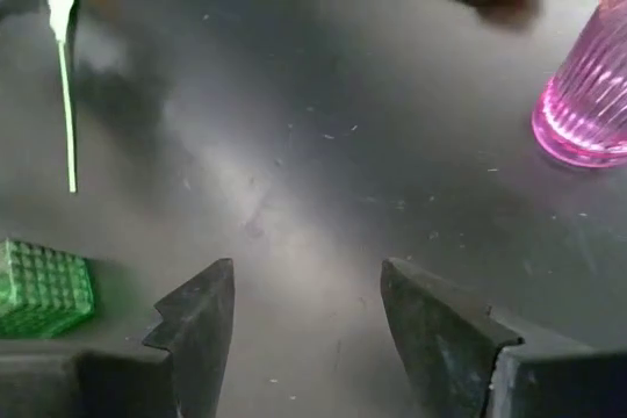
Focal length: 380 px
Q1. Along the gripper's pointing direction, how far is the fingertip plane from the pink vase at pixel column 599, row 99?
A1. 99 millimetres.

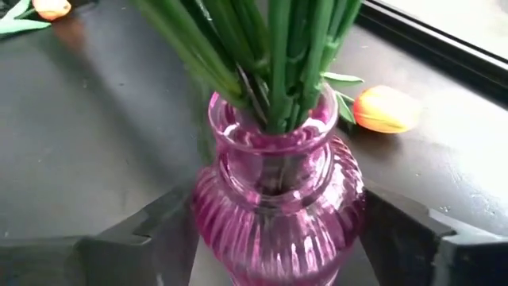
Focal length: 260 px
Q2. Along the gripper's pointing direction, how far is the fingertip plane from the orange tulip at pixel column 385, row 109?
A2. 92 millimetres.

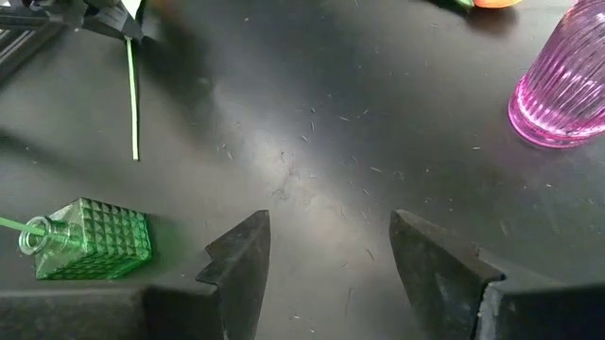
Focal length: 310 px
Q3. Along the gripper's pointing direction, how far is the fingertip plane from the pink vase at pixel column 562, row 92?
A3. 98 millimetres.

